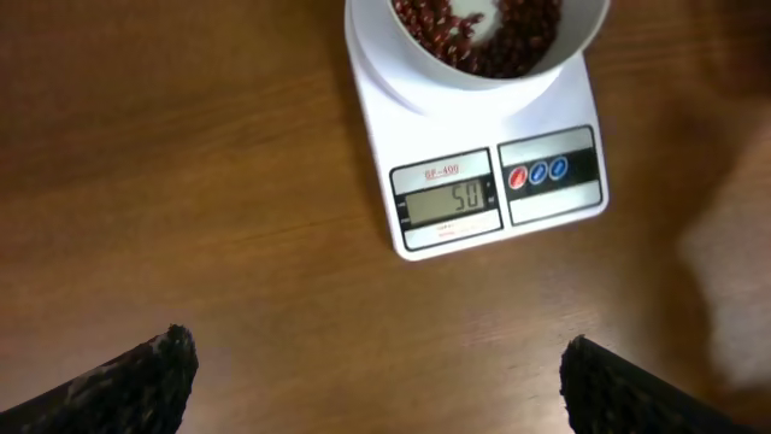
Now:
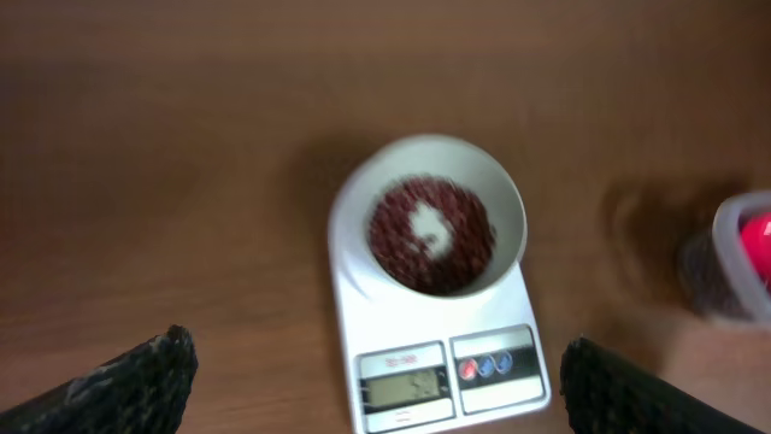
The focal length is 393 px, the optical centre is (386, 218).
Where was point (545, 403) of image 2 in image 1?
[601, 209]
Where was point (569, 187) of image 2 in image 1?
out of view
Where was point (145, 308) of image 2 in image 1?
[138, 135]
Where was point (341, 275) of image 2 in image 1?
[363, 75]
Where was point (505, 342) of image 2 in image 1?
[561, 146]
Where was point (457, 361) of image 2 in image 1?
[505, 169]
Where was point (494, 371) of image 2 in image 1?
[547, 178]
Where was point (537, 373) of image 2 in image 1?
[596, 177]
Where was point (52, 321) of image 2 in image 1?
[37, 156]
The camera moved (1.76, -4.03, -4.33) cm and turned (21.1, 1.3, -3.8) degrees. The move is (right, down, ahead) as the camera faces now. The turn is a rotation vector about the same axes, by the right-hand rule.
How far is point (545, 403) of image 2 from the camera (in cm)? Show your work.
Same point in image 1: (601, 209)
Lens distortion: small
With the camera's turn undone = (601, 209) rotated by (-21.1, -1.3, 3.8) degrees = (599, 374)
Disparity in x = 599 - 545 = 54 px
Pixels from centre = 599 - 386 = 213 px
Depth = (focal length * move right - pixels from centre * move ahead) / disparity = (393 * 1.76 - 213 * (-4.33)) / 54 = (691.68 - (-922.29)) / 54 = 1613.97 / 54 = 29.9 cm
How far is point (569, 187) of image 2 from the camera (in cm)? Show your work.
Same point in image 1: out of view, so can't triangulate
Depth by eye ~ 39.0 cm
